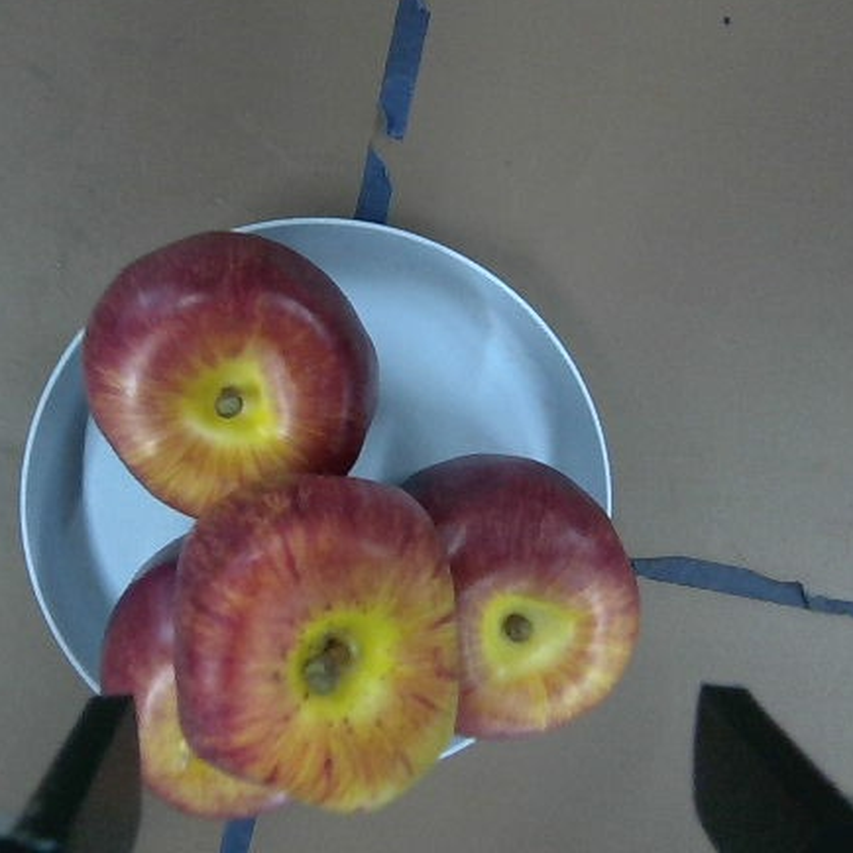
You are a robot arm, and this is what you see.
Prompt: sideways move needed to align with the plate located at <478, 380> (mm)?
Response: right: 30 millimeters

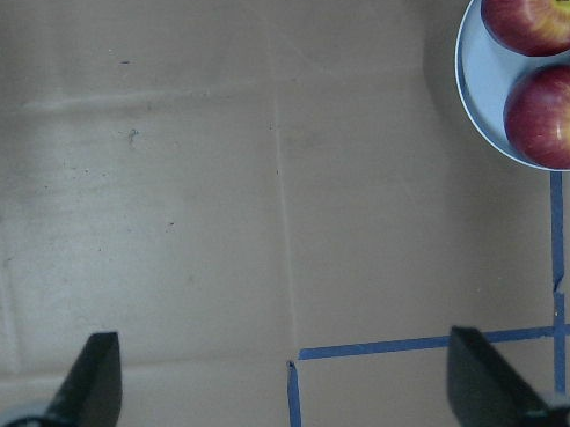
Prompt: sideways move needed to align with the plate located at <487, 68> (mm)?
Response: right: 185 millimeters

